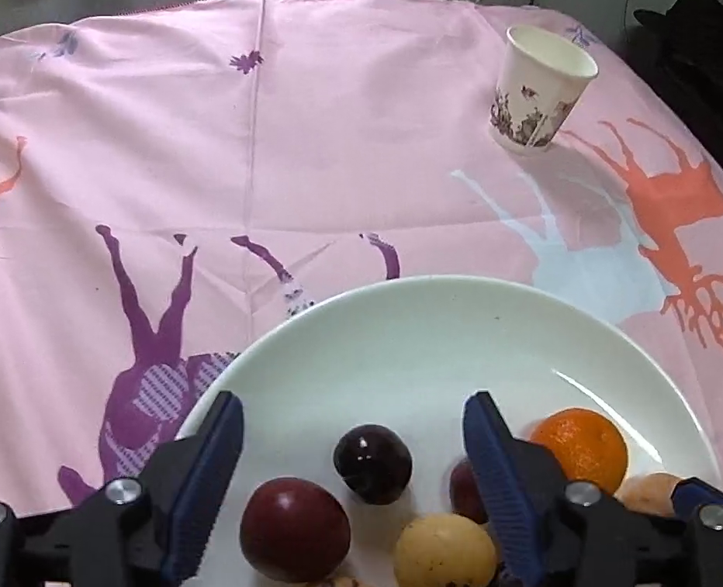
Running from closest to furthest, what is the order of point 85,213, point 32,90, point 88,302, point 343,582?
point 343,582 < point 88,302 < point 85,213 < point 32,90

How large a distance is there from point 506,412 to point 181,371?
0.156 m

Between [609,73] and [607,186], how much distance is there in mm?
209

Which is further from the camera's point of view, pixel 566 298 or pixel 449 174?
pixel 449 174

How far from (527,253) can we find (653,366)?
0.349 ft

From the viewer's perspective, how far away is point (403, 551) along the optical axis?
151 millimetres

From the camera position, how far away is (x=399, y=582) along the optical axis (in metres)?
0.151

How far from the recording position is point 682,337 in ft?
0.820

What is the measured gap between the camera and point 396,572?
0.152 m

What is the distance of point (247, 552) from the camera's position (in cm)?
14.7

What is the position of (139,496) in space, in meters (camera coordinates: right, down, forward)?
(-0.040, 0.037, 0.075)

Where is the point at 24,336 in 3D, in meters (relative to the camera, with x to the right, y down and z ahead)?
(-0.181, 0.025, 0.210)

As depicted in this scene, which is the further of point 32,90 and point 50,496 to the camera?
point 32,90

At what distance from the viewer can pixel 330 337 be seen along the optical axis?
207 millimetres

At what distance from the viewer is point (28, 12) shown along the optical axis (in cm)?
69.4

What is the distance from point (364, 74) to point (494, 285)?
0.247 meters

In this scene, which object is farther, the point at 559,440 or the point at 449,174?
the point at 449,174

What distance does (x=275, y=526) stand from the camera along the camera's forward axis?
0.480ft

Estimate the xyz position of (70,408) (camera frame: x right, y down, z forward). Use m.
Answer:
(-0.141, 0.057, 0.197)

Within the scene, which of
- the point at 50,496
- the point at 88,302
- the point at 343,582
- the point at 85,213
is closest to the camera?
the point at 343,582

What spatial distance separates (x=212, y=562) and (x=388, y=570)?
0.229ft

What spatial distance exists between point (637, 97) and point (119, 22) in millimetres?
554

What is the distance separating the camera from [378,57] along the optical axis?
0.394m
